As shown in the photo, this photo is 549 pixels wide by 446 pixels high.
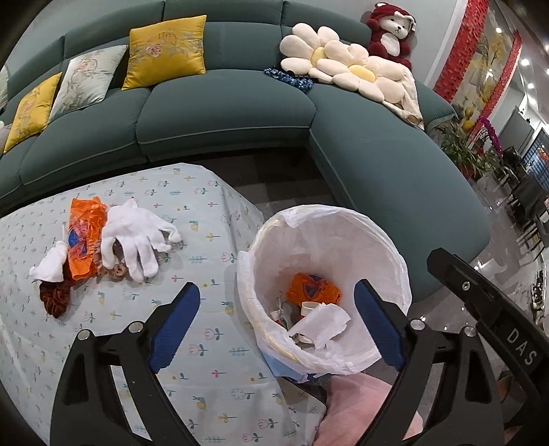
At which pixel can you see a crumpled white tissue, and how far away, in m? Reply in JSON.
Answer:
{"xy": [322, 324], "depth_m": 0.359}

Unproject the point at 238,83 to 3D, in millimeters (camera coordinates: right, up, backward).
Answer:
(-153, 581, -733)

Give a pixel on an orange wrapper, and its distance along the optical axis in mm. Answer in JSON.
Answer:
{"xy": [314, 288], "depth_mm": 458}

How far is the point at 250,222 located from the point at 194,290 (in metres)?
0.363

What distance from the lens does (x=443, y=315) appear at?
74.8 centimetres

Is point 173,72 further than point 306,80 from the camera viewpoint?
No

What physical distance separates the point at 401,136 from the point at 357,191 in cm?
39.8

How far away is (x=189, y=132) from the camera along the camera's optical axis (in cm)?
64.7

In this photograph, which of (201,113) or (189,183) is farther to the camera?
(201,113)

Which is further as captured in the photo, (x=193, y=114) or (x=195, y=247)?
(x=193, y=114)

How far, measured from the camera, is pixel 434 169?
2.036 feet

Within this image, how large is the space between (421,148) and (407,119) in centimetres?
19.8

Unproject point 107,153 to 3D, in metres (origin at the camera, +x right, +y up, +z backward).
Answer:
(-0.615, 0.255, -0.562)

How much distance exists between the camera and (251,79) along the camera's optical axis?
2.523ft

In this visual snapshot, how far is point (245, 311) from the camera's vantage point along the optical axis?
8.91 inches

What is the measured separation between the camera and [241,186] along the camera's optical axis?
95.3cm

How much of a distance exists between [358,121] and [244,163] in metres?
0.592

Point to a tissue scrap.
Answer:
[51, 266]

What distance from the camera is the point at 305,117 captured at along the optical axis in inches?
29.72

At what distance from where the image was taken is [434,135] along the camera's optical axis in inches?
46.78

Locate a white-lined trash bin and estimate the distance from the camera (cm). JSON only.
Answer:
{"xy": [394, 274], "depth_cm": 29.7}
